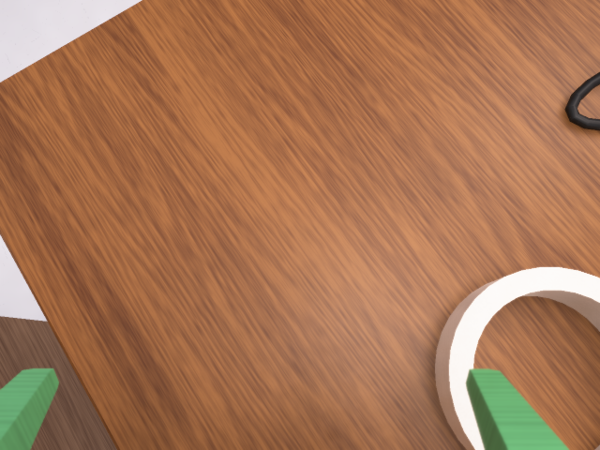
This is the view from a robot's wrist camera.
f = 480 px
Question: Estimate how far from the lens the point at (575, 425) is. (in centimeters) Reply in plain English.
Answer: The point at (575, 425) has a depth from the camera of 21.9cm.

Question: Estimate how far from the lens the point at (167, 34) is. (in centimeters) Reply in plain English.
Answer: The point at (167, 34) has a depth from the camera of 27.7cm.

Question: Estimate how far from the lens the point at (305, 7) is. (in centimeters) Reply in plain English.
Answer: The point at (305, 7) has a depth from the camera of 27.9cm.

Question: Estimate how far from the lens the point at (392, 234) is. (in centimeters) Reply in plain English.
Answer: The point at (392, 234) has a depth from the camera of 24.3cm.

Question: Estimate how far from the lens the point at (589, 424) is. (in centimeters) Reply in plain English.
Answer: The point at (589, 424) has a depth from the camera of 21.9cm.

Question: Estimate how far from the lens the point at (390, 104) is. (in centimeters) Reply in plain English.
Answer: The point at (390, 104) has a depth from the camera of 26.2cm.

